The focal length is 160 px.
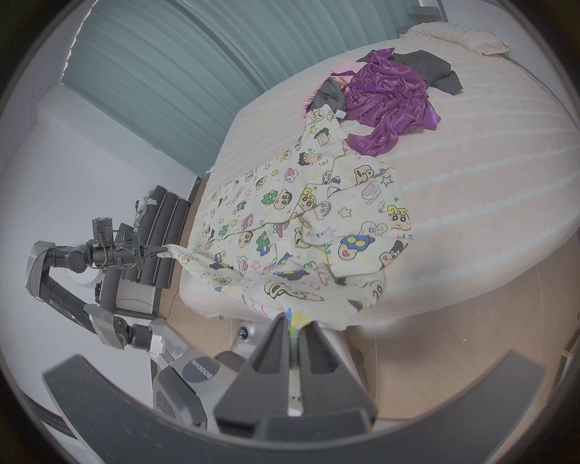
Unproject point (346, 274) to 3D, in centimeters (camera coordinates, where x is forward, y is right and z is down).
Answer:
(21.3, 8.3, 6.1)

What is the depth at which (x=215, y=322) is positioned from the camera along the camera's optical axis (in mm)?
960

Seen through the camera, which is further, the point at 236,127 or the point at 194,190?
the point at 194,190

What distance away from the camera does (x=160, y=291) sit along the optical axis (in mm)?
1608

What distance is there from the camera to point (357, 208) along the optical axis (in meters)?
0.263

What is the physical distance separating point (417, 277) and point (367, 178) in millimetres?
188

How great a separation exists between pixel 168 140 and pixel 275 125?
1931mm

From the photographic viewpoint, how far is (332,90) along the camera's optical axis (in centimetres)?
34.2

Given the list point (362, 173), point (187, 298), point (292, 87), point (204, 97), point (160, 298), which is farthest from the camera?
point (160, 298)

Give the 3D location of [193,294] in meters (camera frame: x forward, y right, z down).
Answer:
(0.436, -0.310, 0.200)

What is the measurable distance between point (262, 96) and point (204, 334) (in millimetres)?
1870

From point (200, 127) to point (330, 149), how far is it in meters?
1.961

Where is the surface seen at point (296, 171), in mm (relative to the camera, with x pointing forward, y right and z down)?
(360, 17, -145)

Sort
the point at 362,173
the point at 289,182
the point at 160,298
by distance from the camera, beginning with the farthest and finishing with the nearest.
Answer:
1. the point at 160,298
2. the point at 289,182
3. the point at 362,173

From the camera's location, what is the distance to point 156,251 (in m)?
0.368

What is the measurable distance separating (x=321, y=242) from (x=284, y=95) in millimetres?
902

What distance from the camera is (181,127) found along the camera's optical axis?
56.67 inches

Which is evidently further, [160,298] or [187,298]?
[160,298]

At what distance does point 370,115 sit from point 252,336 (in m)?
0.723

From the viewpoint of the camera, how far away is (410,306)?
0.176 m

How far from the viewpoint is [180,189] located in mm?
1880

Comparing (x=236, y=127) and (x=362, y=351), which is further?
(x=236, y=127)

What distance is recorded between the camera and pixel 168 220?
164.8 cm
